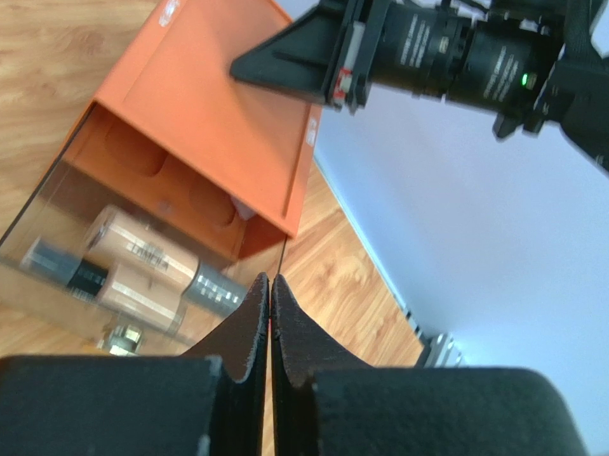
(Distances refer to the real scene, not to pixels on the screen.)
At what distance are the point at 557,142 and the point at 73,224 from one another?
1.793ft

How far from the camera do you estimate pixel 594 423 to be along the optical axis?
658 mm

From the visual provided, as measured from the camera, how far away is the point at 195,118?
0.276m

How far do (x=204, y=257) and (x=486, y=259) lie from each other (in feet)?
1.481

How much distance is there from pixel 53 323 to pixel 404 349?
0.479m

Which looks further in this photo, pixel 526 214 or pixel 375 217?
pixel 375 217

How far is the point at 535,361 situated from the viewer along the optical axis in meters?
0.665

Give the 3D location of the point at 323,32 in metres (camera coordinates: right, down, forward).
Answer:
(0.013, -0.137, 0.290)

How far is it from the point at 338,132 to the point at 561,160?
298 mm

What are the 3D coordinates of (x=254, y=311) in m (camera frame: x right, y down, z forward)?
(-0.013, 0.022, 0.105)

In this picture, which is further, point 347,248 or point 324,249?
point 347,248

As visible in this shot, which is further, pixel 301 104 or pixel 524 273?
pixel 524 273

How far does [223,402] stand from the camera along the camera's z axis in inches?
1.47

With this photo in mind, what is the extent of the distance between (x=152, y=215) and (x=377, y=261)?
0.430 m

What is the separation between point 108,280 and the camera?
0.233 m

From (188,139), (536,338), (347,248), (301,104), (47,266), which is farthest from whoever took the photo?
(536,338)

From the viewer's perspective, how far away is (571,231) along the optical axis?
558 millimetres

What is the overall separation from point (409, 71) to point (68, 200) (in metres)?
0.278

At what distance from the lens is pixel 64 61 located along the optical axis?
1.230ft

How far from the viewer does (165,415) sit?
30 mm

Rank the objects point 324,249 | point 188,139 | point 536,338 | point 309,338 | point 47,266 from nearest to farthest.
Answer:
point 309,338, point 47,266, point 188,139, point 324,249, point 536,338

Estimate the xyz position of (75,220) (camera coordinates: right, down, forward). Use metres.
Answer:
(-0.194, -0.006, 0.334)

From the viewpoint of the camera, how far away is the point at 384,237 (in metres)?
0.691
